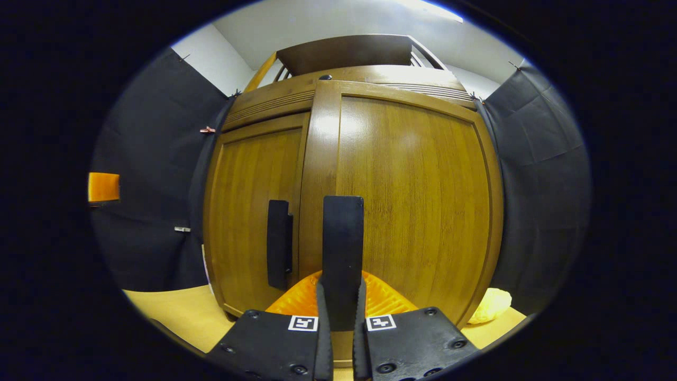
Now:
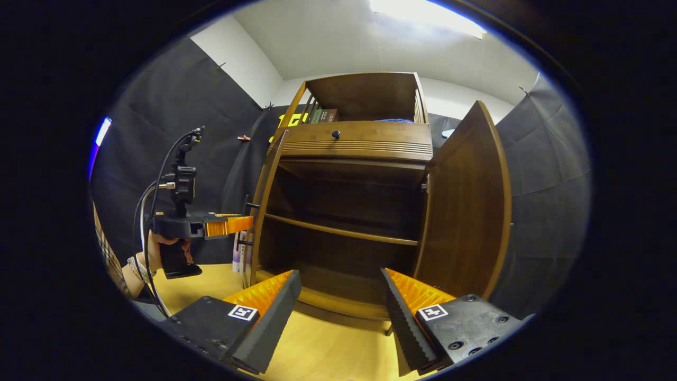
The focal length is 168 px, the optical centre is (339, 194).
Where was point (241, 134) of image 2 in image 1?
[204, 126]
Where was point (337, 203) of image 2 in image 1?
hidden
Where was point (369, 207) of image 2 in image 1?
hidden
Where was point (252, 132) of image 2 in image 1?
[216, 123]
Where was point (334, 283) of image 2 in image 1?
hidden
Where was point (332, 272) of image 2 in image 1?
hidden
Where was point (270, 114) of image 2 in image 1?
[236, 101]
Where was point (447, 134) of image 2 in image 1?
hidden
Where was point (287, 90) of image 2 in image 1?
hidden
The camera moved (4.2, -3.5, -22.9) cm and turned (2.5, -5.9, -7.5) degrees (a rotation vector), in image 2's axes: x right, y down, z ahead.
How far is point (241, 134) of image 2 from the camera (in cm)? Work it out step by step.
Same point in image 1: (204, 126)
Lens distortion: too large to triangulate
Estimated depth ~ 108.7 cm
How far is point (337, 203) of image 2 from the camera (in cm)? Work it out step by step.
Same point in image 1: hidden, so can't triangulate
Estimated depth ~ 87.0 cm
